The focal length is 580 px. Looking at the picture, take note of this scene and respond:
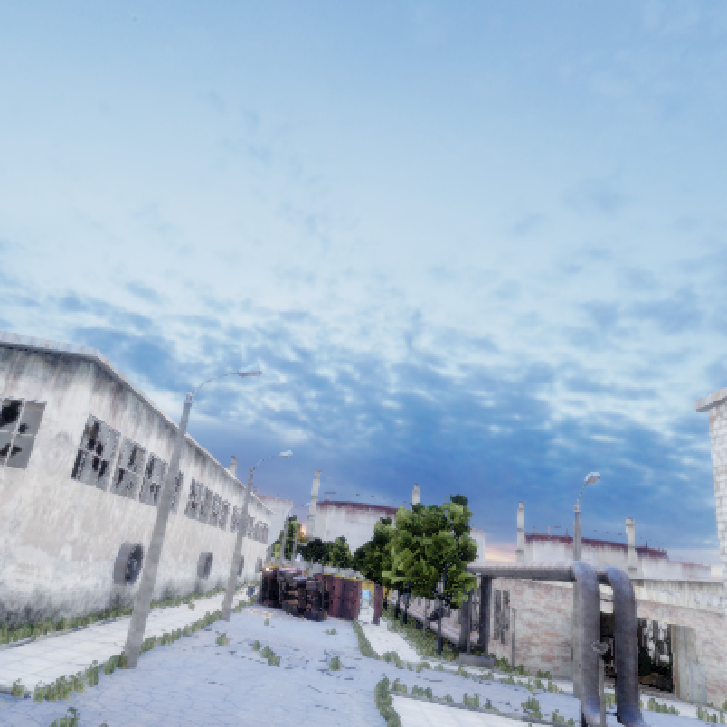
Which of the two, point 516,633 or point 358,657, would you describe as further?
point 516,633

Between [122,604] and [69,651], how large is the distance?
10.9 meters

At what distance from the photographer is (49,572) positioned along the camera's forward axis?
2011cm

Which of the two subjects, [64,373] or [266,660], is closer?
[64,373]

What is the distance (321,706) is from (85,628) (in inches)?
430

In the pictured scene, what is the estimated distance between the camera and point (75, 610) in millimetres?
22708

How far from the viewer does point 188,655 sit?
69.5ft

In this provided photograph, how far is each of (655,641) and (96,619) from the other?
1547 inches

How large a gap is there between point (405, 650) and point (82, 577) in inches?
807

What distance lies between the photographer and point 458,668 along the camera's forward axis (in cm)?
2981

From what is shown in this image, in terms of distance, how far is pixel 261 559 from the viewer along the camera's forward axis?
77927mm

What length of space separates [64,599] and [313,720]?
467 inches

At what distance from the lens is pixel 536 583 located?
37335 millimetres

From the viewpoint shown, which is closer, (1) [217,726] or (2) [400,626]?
(1) [217,726]

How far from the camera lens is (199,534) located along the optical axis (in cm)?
4290

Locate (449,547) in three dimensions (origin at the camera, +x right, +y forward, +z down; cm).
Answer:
(468, 3539, 1077)

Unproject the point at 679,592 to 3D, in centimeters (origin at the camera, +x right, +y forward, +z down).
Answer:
(2978, 6144, 2207)

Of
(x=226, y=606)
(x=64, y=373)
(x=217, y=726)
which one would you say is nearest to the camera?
(x=217, y=726)

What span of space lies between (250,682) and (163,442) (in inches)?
624

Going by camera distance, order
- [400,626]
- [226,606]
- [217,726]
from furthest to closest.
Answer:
[400,626] > [226,606] > [217,726]

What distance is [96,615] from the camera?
986 inches

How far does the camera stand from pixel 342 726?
52.1 feet

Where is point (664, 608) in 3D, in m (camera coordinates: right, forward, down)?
(17.31, 37.39, 14.43)
